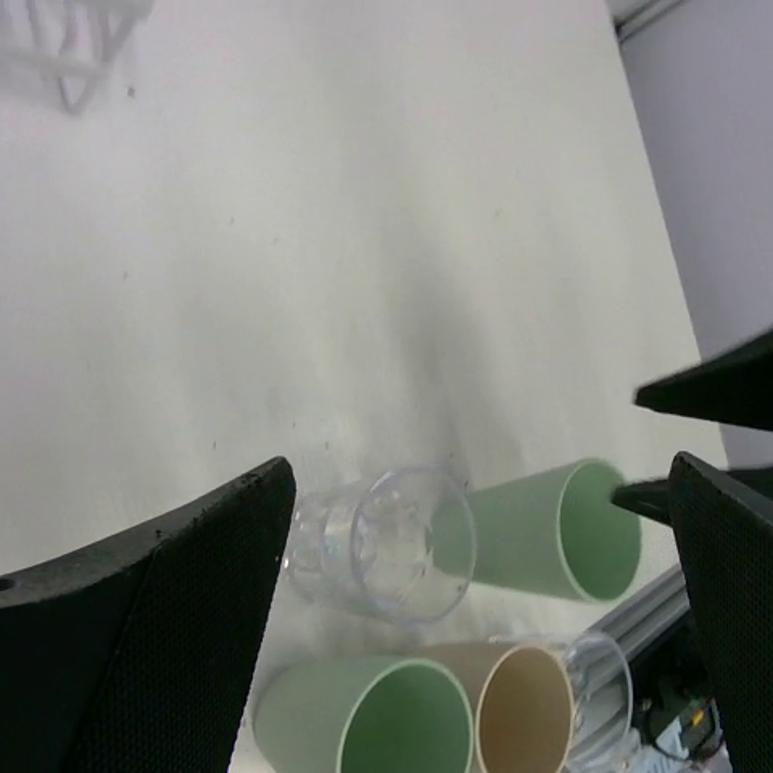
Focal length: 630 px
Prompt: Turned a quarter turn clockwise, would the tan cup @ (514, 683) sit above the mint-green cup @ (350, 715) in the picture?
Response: no

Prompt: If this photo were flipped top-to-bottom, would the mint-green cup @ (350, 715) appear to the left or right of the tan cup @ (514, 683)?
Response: left

